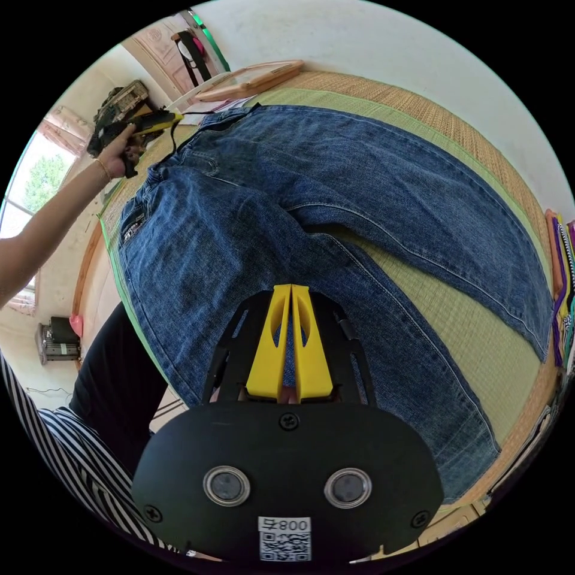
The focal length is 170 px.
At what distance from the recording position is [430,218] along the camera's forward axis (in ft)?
0.580

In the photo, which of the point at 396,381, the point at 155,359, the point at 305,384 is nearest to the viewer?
the point at 305,384

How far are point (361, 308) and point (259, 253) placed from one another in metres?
0.140

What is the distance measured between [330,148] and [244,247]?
0.231 meters

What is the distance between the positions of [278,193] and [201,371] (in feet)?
0.898

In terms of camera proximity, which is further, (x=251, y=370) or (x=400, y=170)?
(x=400, y=170)

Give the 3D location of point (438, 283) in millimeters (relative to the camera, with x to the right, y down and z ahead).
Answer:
(200, -14, 171)

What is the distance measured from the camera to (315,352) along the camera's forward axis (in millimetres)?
74

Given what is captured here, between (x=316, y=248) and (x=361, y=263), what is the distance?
5.7 centimetres

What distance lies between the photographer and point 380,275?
182 millimetres

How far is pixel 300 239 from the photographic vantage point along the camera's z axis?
0.630 feet

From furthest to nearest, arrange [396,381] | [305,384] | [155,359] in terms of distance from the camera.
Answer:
[155,359] > [396,381] > [305,384]

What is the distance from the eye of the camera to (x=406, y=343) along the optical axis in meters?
0.166

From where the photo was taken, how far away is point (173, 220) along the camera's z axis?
243 mm

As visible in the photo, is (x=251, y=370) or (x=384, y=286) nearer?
(x=251, y=370)

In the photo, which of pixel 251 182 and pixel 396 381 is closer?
pixel 396 381

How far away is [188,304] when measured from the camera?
0.715 feet

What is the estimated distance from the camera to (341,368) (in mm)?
67

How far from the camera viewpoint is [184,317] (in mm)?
218

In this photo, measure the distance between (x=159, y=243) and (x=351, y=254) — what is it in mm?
319

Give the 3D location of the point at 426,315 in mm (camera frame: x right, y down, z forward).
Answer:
(173, 28, 168)

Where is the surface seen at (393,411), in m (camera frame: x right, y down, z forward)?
(0.128, 0.144, 0.151)

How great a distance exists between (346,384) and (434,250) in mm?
226
